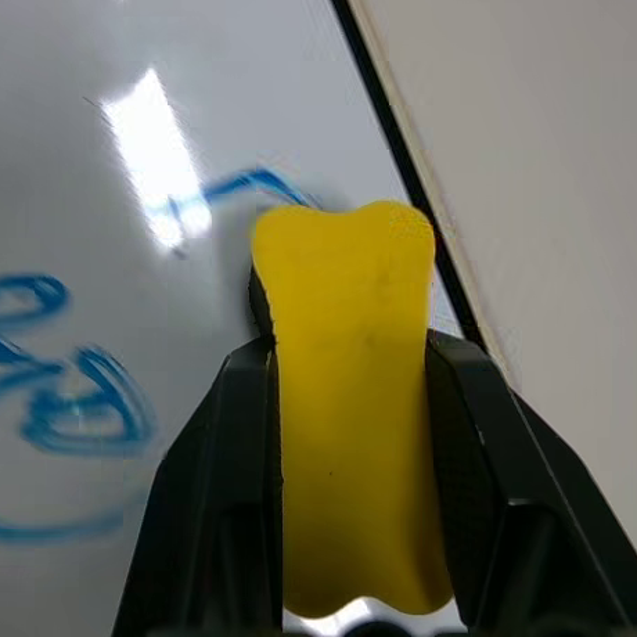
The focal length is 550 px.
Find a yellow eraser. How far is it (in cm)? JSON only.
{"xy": [351, 389], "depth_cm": 8.5}
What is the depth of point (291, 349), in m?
0.09
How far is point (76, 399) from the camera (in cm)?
10.5
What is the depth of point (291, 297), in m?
0.09
